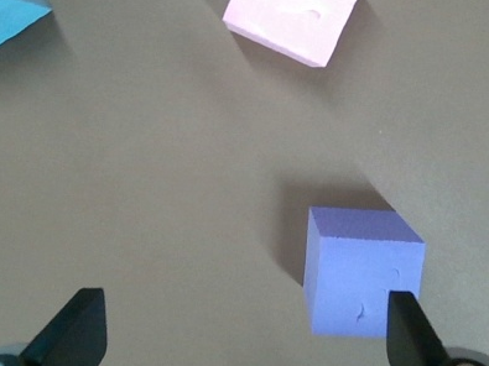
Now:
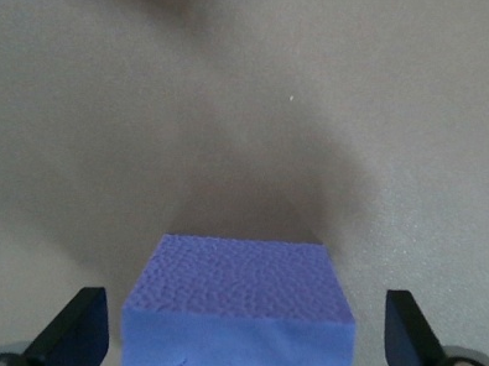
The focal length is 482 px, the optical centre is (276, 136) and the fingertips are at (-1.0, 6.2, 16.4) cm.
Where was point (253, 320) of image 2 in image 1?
[378, 241]
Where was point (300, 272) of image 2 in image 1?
[390, 223]
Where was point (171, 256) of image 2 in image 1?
[321, 216]
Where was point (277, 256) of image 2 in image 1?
[375, 216]
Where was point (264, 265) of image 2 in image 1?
[370, 220]
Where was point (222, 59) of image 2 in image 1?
[343, 112]
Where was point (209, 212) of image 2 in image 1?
[334, 194]
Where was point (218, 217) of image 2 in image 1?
[337, 197]
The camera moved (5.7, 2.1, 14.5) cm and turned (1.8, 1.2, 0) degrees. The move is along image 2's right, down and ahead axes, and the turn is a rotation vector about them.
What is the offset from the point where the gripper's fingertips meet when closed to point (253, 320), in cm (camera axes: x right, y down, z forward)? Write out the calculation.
In image 1: (378, 241)
Lens distortion: small
Corrected for the turn = (378, 241) rotated by (-1.8, -1.2, 0) degrees = (368, 256)
Shift in x = 368 - 253 = 115 px
Pixels from centre = 368 - 276 = 92 px
Depth = (focal length × move right - pixels from centre × move ahead) / shift = (482 × 5.7 - 92 × 14.5) / 115 = (2747.4 - 1334) / 115 = 1413.4 / 115 = 12.3 cm
Right of the camera = (x - centre x) × depth / focal length = (253 - 276) × 12.3 / 482 = -0.6 cm
Down from the camera = (y - centre y) × depth / focal length = (320 - 136) × 12.3 / 482 = 4.7 cm
From the fingertips = (right, down, depth) - fingertips = (-0.6, 4.7, 12.3) - (-1.0, 6.2, 16.4) = (0.4, -1.5, -4.1) cm
Would the fingertips close on that exact spot? no
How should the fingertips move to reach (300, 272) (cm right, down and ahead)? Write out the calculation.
In image 1: (390, 223)
Lens distortion: small
Corrected for the turn = (390, 223) rotated by (-1.8, -1.2, 0) degrees = (380, 238)
Shift in x = 380 - 300 = 80 px
Pixels from centre = 380 - 276 = 104 px
Depth = (focal length × move right - pixels from centre × move ahead) / shift = (482 × 5.7 - 104 × 14.5) / 80 = (2747.4 - 1508) / 80 = 1239.4 / 80 = 15.5 cm
Right of the camera = (x - centre x) × depth / focal length = (300 - 276) × 15.5 / 482 = 0.8 cm
Down from the camera = (y - centre y) × depth / focal length = (272 - 136) × 15.5 / 482 = 4.4 cm
From the fingertips = (right, down, depth) - fingertips = (0.8, 4.4, 15.5) - (-1.0, 6.2, 16.4) = (1.8, -1.8, -0.9) cm
Would the fingertips close on that exact spot? no
